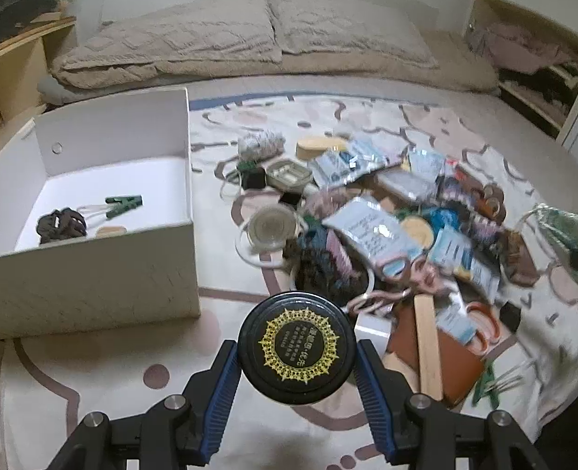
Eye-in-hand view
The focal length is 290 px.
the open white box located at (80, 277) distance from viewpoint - 15.9 cm
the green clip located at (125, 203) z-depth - 31.8 cm
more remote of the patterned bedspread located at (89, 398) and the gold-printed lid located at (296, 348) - the patterned bedspread
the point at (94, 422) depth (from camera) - 5.5 cm
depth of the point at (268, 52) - 76.8 cm
